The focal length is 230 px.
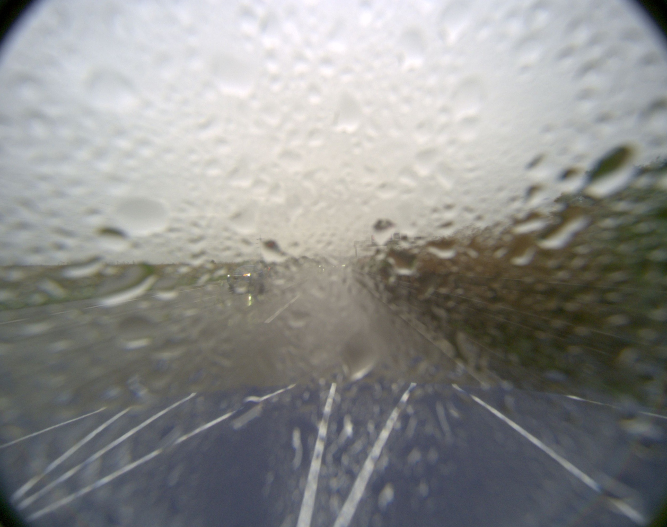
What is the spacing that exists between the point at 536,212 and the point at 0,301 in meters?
22.4

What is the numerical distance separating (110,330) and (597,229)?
1079cm

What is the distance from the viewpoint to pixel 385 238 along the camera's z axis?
2345 inches

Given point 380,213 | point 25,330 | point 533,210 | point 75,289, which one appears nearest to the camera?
point 533,210

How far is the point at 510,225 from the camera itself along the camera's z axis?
5.06m

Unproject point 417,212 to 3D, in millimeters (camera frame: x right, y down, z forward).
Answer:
(20685, -13566, 58950)

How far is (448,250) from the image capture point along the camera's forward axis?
7985mm

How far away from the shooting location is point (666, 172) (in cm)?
1944

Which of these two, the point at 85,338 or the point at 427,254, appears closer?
the point at 85,338

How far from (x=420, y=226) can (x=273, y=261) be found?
40882 millimetres

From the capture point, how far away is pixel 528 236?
15.1ft

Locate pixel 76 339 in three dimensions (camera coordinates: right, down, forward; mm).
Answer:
(-6225, 1770, 5633)

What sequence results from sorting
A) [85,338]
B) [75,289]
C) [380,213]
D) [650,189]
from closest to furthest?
1. [85,338]
2. [75,289]
3. [650,189]
4. [380,213]

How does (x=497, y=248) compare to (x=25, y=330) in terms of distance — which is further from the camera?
(x=25, y=330)

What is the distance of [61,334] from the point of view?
6175 mm

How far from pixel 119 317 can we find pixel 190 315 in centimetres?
257

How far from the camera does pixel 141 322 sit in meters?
7.27

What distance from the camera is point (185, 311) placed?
347 inches

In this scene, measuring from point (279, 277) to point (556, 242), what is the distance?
21.2 m

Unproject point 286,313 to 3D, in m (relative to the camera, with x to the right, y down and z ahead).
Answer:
(-1.65, 1.61, 7.98)

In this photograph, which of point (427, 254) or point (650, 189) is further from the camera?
point (650, 189)

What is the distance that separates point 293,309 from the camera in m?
8.69

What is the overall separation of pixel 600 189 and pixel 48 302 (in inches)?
1686
